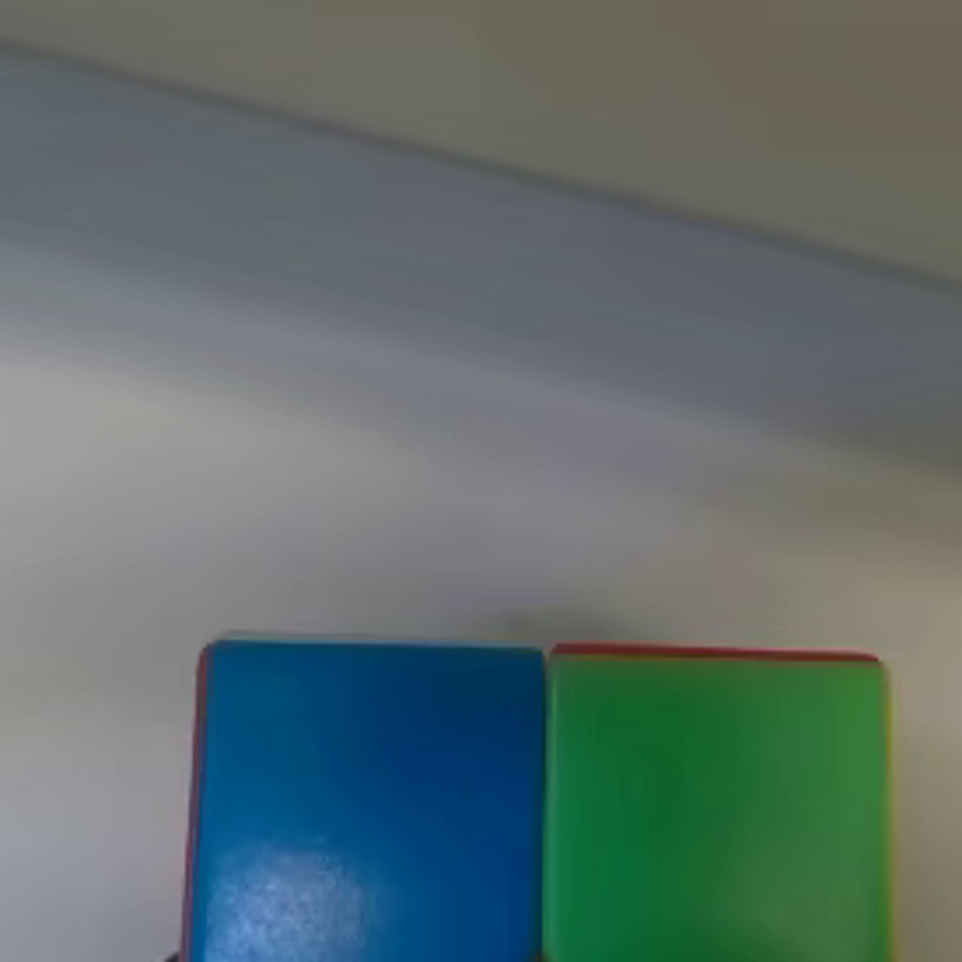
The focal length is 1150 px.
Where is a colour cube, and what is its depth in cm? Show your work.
Position in the image: (498, 816)
Edge pixels: (187, 942), (890, 942)
Span in pixels = 890 - 187 = 703 px
Real span ≈ 4.7 cm
Depth = focal length * real span / span in pixels = 1150 * 4.7 / 703 = 7.7 cm
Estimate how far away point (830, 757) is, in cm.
7.9
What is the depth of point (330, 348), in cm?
18.0
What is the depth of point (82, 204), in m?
0.18
